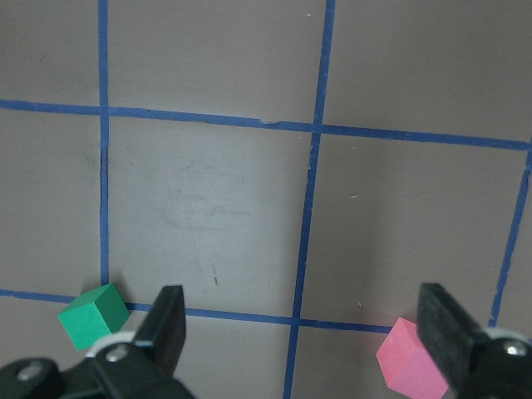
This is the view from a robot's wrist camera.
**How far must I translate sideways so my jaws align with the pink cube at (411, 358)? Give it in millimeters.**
129 mm to the right, more or less.

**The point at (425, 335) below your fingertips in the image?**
Yes.

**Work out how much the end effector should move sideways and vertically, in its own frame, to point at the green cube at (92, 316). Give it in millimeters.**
The gripper should go 213 mm to the left and 142 mm down.

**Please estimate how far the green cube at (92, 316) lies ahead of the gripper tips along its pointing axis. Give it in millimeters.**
Estimated 235 mm.

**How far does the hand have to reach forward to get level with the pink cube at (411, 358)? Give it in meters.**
Looks like 0.217 m.

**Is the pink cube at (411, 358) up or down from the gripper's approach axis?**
In the end effector's frame, pointing straight at the pink cube at (411, 358) requires the gripper to move down.

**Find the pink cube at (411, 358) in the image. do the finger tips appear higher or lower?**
The finger tips are higher in the image.

